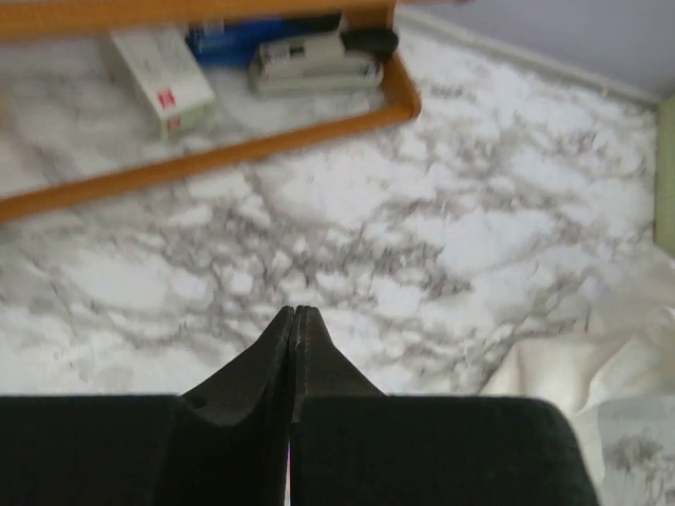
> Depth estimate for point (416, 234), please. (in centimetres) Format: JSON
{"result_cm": 49.4}
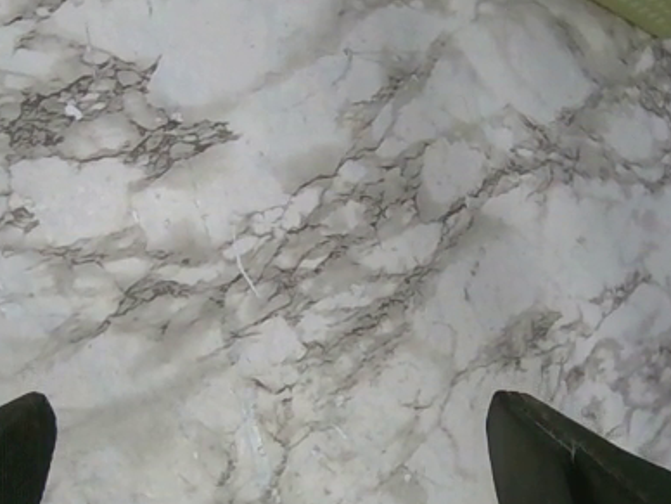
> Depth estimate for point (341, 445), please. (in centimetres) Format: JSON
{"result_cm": 43.6}
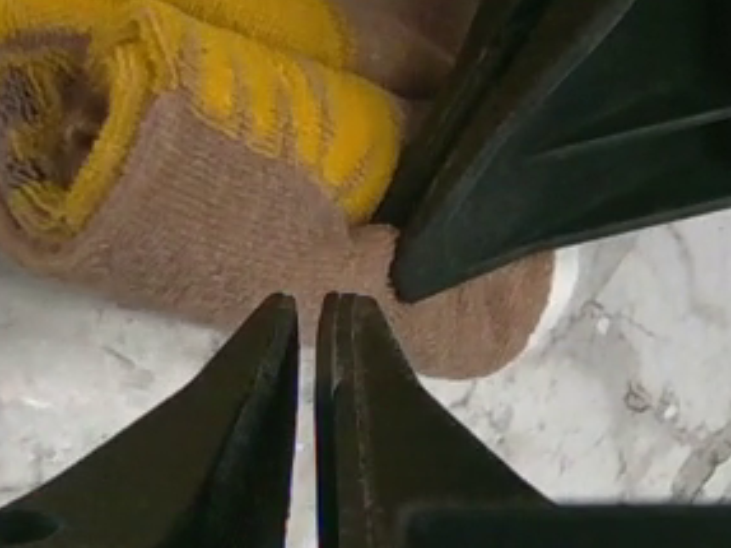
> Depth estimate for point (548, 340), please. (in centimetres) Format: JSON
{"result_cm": 31.8}
